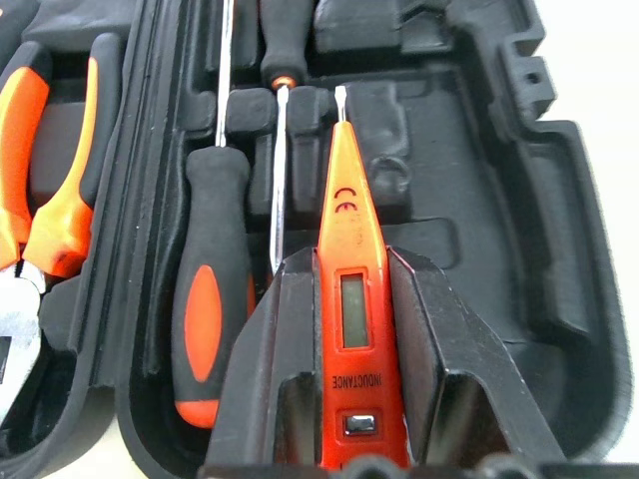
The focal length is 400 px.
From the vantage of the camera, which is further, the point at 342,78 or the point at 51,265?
the point at 342,78

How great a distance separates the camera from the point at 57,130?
0.158 meters

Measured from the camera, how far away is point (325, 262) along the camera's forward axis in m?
0.091

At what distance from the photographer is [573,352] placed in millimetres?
111

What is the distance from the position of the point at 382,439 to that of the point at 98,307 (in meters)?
0.093

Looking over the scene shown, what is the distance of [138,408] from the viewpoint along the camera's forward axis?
0.363 feet

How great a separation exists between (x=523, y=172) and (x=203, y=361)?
0.389 ft

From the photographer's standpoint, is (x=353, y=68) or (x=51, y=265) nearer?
(x=51, y=265)

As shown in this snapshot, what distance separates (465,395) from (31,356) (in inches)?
5.15

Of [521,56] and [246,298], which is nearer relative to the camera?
[246,298]

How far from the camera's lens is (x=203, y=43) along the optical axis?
166mm

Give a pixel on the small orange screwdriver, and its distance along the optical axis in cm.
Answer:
[344,289], 8.7 cm

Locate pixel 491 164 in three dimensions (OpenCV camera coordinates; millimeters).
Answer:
(64, -29, 144)

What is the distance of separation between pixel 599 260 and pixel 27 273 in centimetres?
18.0

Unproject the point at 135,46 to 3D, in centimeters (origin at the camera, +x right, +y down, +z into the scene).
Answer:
(-7.5, -8.0, 15.9)

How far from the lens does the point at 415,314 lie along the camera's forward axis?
0.231 ft

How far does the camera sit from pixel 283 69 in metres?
0.154

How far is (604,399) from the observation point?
100 mm
